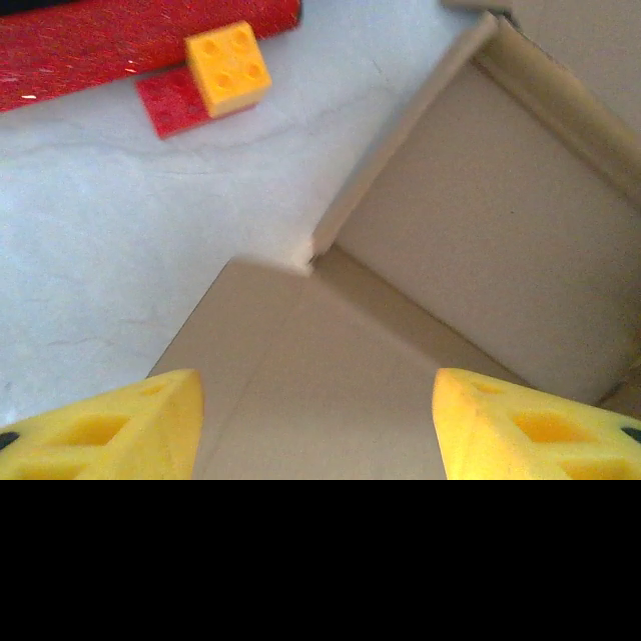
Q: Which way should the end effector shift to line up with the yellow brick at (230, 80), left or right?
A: left
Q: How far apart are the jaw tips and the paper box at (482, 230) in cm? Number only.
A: 26.3
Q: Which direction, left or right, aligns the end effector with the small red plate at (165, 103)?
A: left
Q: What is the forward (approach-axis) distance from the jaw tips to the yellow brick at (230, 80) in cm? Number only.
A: 13.9
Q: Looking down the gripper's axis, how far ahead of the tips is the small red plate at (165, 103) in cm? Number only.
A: 16.5
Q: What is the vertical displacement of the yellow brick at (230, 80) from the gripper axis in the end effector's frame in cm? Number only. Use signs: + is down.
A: -5.9
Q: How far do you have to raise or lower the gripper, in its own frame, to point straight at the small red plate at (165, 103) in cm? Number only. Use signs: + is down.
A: -4.5
